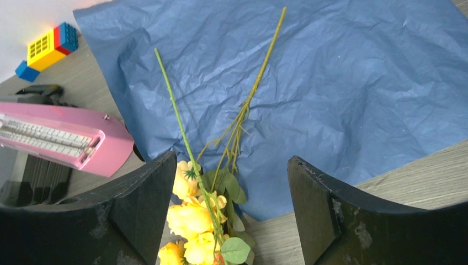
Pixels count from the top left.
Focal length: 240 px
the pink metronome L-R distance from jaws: left: 26 cm
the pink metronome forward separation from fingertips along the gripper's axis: 16 cm
